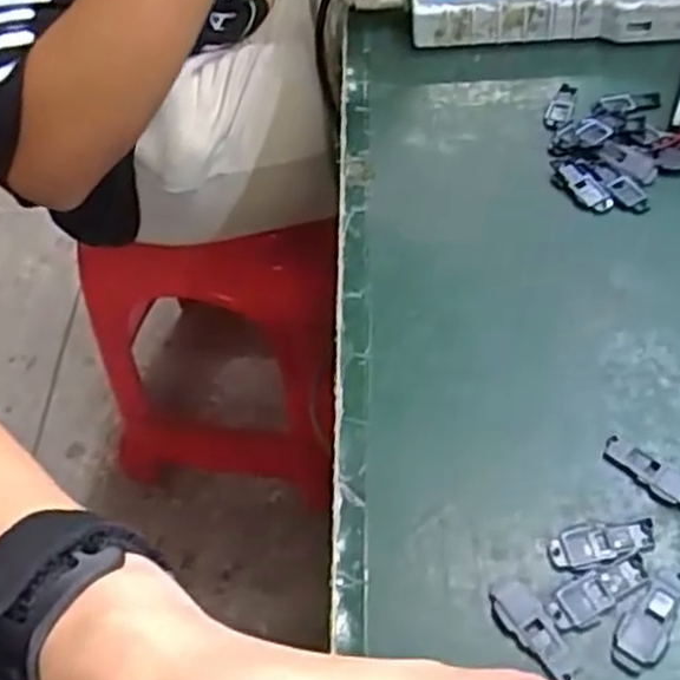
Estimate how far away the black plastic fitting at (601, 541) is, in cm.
32.2
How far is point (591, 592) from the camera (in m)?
0.307
